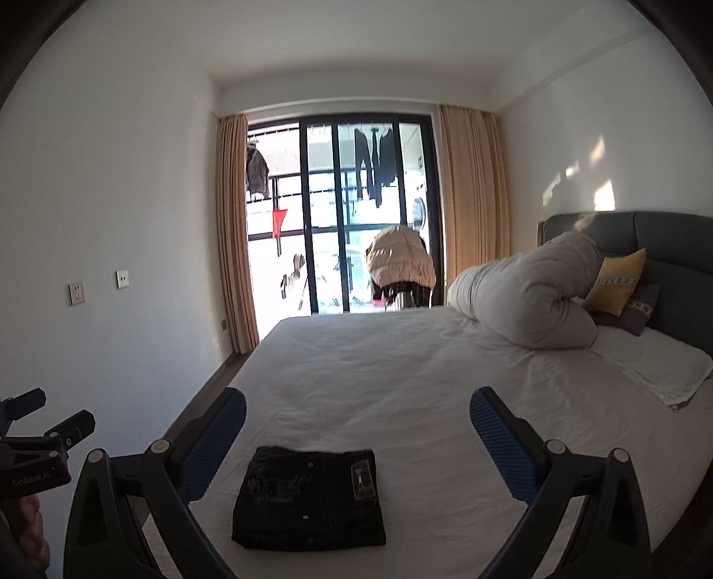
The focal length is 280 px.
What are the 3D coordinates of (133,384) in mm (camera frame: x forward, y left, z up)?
(1162, 1310, -453)

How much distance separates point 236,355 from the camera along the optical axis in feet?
8.486

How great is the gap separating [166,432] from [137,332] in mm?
721

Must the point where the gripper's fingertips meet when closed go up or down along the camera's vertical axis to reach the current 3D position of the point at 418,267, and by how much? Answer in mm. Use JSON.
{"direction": "up", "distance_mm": 373}

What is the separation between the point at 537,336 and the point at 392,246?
1571 millimetres

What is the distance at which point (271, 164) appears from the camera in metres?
2.515

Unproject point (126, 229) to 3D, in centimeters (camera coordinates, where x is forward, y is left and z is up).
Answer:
(113.2, 134.0, 45.1)

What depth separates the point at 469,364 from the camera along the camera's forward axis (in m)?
0.948

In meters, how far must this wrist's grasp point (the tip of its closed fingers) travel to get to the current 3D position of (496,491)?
0.494

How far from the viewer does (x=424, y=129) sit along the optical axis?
2399mm

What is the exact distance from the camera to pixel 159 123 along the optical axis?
3.957 ft

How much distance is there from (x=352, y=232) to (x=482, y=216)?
134.0 cm

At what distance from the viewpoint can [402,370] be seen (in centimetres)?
95.4

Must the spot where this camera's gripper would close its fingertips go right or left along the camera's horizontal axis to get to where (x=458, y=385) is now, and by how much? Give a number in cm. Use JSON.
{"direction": "right", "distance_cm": 32.4}

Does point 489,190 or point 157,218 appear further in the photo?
point 489,190

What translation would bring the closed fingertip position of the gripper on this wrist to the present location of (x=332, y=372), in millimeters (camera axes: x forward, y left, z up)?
(824, 87, -196)

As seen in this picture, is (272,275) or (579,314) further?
(272,275)

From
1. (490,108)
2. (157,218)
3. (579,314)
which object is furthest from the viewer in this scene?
(490,108)

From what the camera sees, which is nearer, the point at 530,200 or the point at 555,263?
the point at 555,263

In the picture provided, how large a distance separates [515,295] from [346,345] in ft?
2.474

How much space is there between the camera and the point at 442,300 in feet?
9.285

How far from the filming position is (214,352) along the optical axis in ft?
7.256

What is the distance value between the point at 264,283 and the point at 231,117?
1795 millimetres

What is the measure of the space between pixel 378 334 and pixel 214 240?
6.039 ft

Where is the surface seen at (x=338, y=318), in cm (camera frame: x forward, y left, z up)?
(163.7, 10.8, -7.2)

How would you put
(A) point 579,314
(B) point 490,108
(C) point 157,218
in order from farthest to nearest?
(B) point 490,108 > (C) point 157,218 > (A) point 579,314

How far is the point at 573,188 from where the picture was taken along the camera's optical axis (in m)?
1.459
